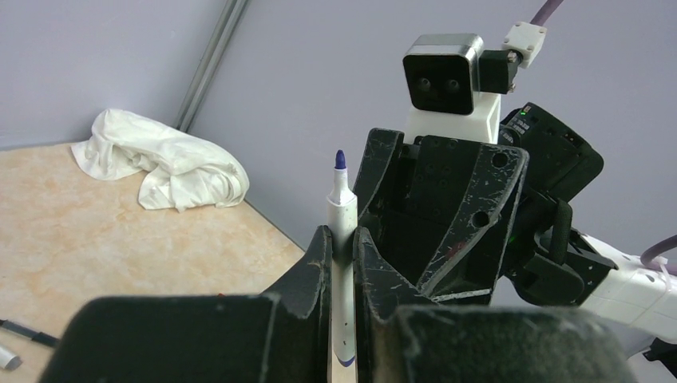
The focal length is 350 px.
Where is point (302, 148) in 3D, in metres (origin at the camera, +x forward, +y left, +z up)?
(0.751, 0.090, 0.095)

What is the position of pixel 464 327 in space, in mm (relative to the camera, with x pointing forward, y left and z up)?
(37, -13, -15)

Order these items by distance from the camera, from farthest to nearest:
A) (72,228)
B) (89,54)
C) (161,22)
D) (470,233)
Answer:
(161,22) > (89,54) > (72,228) > (470,233)

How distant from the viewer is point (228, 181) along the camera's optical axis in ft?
2.150

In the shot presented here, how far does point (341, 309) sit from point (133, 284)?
16.21 inches

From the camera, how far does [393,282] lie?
89mm

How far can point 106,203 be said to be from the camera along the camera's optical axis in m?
0.527

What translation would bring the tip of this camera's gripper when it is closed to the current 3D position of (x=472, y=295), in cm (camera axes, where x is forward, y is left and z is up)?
(3.6, -6.9, -3.7)

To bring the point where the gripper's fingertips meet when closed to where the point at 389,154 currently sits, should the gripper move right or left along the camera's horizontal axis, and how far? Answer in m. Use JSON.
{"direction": "right", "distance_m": 0.028}

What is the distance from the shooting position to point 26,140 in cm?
53.6

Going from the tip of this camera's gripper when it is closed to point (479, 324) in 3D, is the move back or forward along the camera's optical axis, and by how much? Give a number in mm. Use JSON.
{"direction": "back", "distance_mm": 115}

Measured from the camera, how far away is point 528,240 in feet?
0.858

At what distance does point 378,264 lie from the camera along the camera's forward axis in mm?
103

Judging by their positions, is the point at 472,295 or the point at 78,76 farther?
the point at 78,76

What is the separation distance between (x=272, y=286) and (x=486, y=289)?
0.449 feet

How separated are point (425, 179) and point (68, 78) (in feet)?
1.979

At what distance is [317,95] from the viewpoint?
71.1 centimetres

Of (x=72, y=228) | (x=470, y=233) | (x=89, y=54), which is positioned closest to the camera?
(x=470, y=233)

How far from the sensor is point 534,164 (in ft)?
0.790

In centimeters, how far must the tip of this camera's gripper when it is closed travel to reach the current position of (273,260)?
52.4

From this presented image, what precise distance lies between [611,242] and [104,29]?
907mm

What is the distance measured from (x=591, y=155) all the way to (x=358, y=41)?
0.514 m

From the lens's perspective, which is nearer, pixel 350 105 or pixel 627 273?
pixel 627 273

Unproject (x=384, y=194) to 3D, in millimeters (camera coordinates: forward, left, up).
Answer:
(209, -24, -2)

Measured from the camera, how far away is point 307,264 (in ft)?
0.336

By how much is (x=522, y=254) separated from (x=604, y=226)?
457 millimetres

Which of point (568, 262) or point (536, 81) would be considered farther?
point (536, 81)
